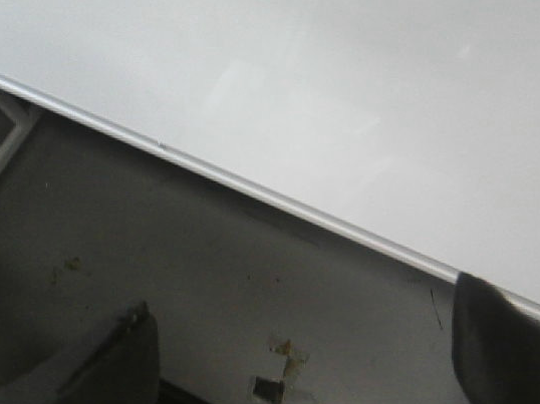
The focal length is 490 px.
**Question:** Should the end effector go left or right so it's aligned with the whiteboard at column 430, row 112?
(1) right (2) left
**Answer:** 1

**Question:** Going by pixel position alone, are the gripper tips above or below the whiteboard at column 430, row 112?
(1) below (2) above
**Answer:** 1

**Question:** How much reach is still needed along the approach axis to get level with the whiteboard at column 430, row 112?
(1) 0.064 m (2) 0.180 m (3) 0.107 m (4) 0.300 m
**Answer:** 4

